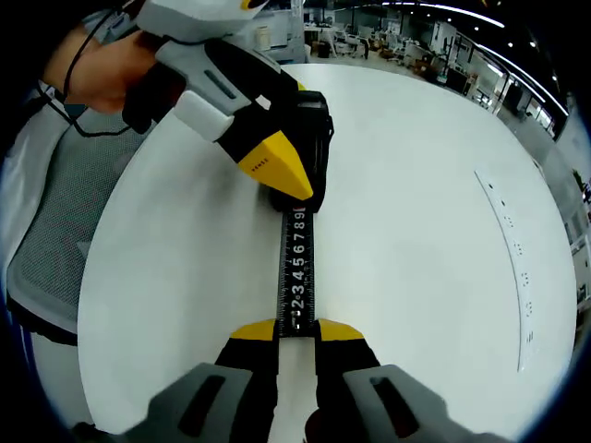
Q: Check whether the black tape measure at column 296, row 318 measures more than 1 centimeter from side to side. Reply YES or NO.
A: YES
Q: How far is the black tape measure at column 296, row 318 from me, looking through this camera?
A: The black tape measure at column 296, row 318 sits about 4.5 inches away.
